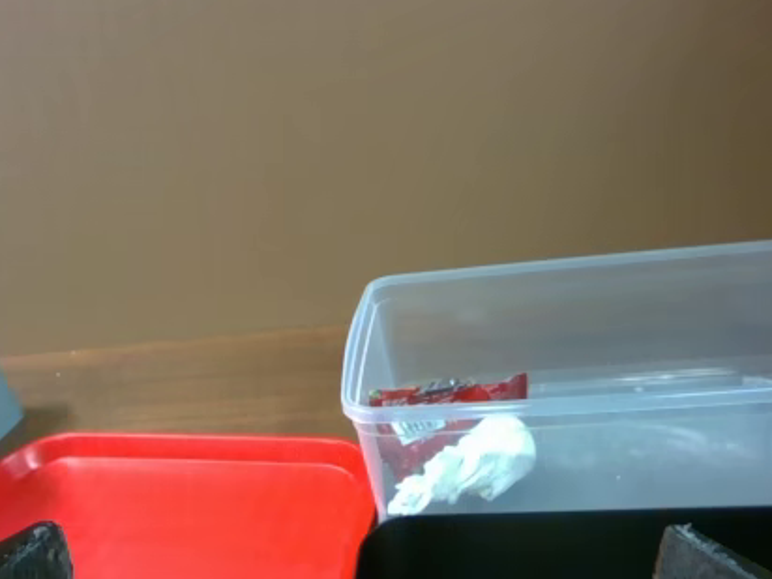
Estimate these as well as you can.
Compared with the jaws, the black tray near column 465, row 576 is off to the right.
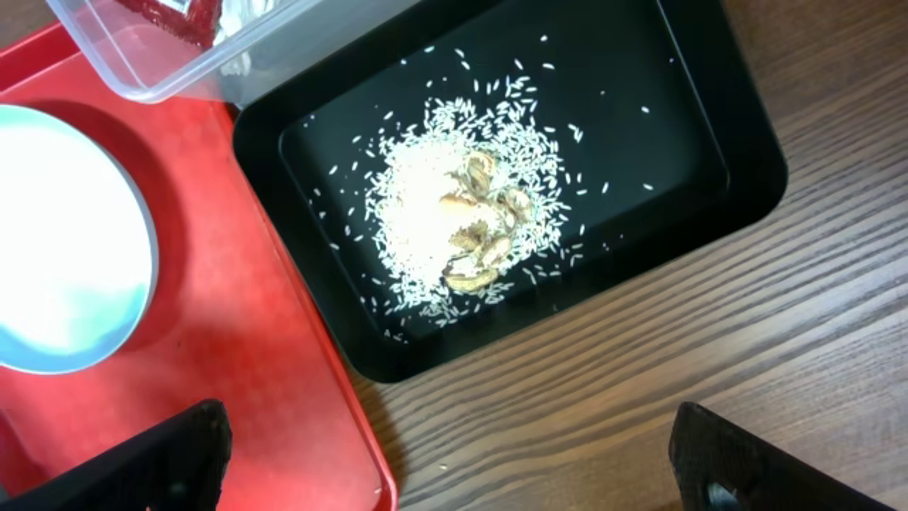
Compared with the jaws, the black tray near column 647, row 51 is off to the right.
